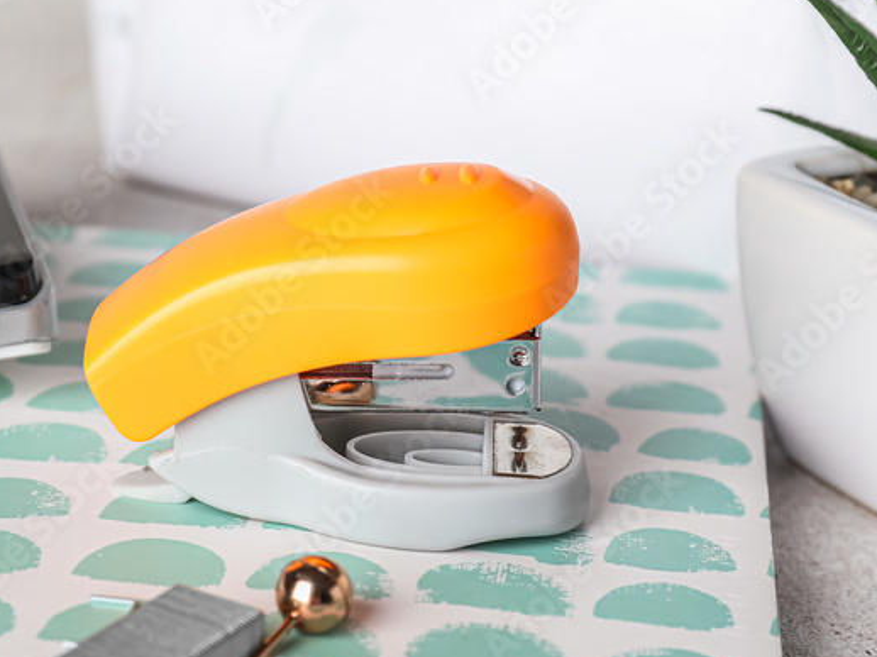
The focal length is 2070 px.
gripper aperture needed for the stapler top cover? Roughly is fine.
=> About 2 cm
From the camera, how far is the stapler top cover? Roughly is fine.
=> About 25 cm
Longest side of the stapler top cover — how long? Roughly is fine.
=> About 6 cm
